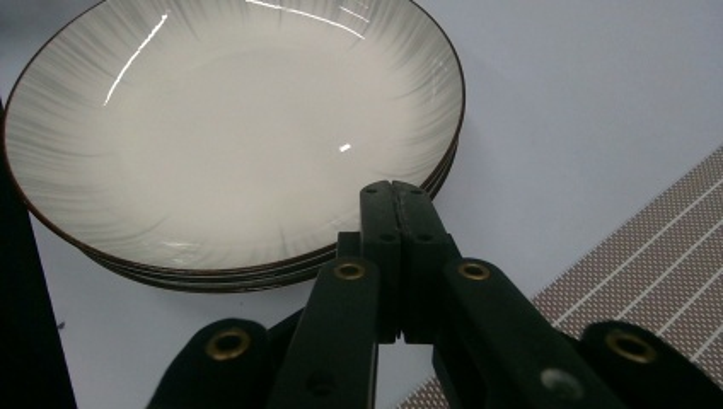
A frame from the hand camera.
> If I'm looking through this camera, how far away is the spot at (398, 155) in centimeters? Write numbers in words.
Eighteen centimetres.
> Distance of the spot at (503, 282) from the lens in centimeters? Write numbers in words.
Seven centimetres.
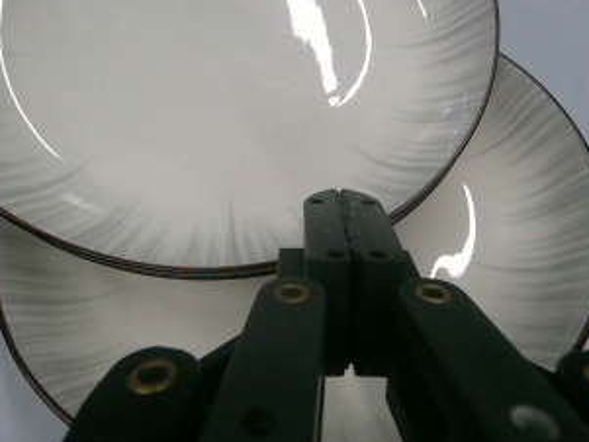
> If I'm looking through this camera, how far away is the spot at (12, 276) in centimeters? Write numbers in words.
Twelve centimetres.
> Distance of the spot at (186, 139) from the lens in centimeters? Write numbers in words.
Seventeen centimetres.
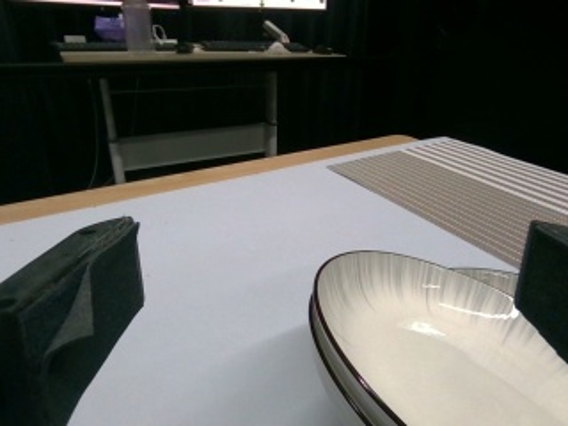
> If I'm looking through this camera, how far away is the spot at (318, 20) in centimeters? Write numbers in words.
One hundred sixty-seven centimetres.
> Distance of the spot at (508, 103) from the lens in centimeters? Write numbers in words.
One hundred two centimetres.
